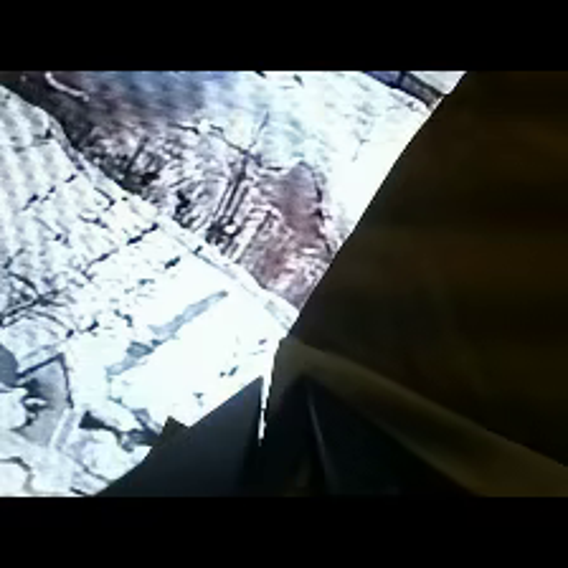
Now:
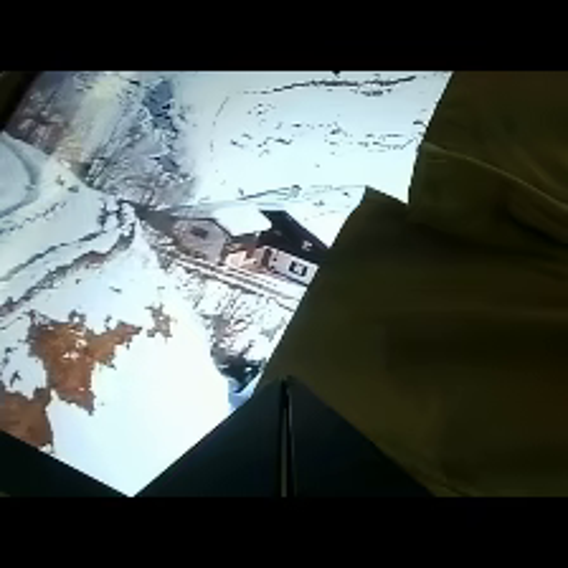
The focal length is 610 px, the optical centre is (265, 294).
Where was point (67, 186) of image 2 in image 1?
out of view
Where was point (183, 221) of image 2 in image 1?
out of view
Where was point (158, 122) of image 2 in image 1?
out of view
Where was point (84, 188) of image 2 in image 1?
out of view
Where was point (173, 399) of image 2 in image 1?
out of view
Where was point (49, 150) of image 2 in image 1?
out of view
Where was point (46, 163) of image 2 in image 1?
out of view
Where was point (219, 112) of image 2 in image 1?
out of view
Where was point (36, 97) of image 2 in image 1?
out of view
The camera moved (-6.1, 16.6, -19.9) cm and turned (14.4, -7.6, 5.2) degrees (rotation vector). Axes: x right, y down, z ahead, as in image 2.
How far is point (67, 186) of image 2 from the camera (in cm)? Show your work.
Match in image 1: out of view, so can't triangulate
Depth by eye ≈ 48.3 cm
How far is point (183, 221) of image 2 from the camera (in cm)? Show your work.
Match in image 1: out of view, so can't triangulate
Depth by eye ≈ 45.0 cm
